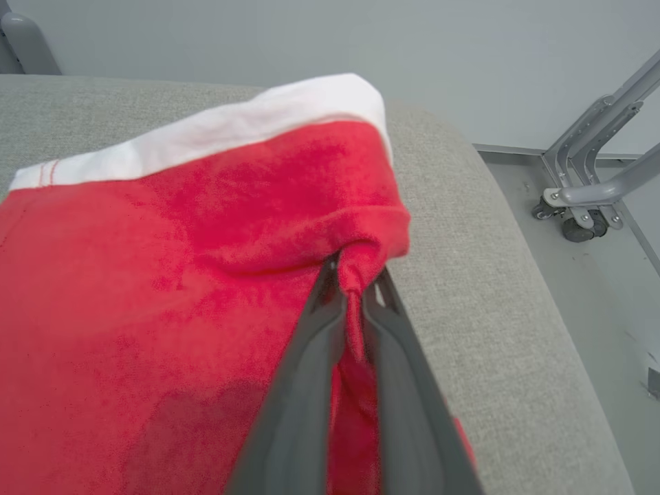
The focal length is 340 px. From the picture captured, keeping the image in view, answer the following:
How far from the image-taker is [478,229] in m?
0.205

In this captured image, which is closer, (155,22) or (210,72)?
(155,22)

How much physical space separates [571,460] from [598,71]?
0.665 metres

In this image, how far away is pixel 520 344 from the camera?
170 millimetres

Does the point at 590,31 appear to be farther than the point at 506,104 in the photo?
No

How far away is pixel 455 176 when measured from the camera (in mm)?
225

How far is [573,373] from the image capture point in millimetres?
171

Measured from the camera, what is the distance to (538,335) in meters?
0.176

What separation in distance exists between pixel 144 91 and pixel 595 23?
2.041ft

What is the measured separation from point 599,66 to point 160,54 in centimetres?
69.8

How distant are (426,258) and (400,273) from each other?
0.064 feet

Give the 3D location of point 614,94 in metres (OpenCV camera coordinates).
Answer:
(0.530, -0.287, 0.569)

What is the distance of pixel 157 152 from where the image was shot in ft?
0.532

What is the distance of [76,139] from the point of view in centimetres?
17.9

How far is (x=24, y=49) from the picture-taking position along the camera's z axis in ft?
1.409

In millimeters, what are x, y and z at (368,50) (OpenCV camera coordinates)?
(57, -291, 487)

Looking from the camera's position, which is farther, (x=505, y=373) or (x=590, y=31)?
(x=590, y=31)

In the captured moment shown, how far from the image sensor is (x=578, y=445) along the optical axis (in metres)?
0.153

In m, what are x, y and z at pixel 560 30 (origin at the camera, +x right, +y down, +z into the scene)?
(0.351, -0.332, 0.471)

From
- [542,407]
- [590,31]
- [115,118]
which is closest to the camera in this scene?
[542,407]

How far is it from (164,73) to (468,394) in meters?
0.554

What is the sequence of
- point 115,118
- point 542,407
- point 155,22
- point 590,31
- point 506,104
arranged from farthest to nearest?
point 506,104 → point 590,31 → point 155,22 → point 115,118 → point 542,407

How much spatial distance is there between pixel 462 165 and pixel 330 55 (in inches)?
13.82
